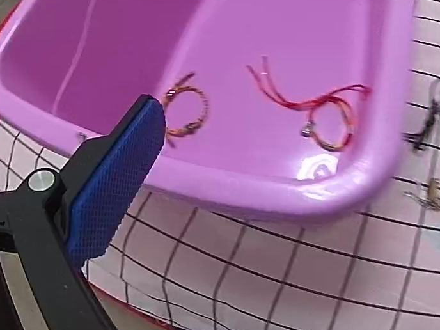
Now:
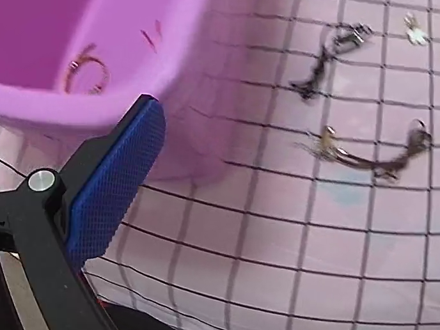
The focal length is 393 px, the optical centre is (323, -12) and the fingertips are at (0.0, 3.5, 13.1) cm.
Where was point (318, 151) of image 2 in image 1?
[425, 200]
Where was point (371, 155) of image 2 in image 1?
out of view
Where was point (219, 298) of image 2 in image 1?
out of view
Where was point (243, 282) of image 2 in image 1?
[344, 321]
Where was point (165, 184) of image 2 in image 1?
[272, 226]
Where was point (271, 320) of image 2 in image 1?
out of view
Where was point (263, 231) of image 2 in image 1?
[369, 274]
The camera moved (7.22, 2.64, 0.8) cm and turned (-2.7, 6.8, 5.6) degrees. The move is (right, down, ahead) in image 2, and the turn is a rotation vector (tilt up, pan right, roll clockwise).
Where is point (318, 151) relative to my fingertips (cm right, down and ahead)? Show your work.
Match in image 1: (425, 200)
Lens distortion: too large to triangulate
Estimated depth ≈ 30.2 cm
Right of the camera ≈ -0.4 cm
Down from the camera ≈ 13.3 cm
Offset = (right, down, depth) - fingertips = (-0.4, 13.3, 30.2) - (0.0, 3.5, 13.1) = (-0.4, 9.8, 17.1) cm
Would closing now pinch that exact spot? no
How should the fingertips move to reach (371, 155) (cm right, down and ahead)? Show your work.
Match in image 1: out of view, so can't triangulate
Estimated depth ≈ 30.0 cm
Right of the camera ≈ 4.0 cm
Down from the camera ≈ 13.6 cm
Offset = (right, down, depth) - fingertips = (4.0, 13.6, 30.0) - (0.0, 3.5, 13.1) = (4.0, 10.1, 16.9) cm
Would closing now pinch that exact spot? no
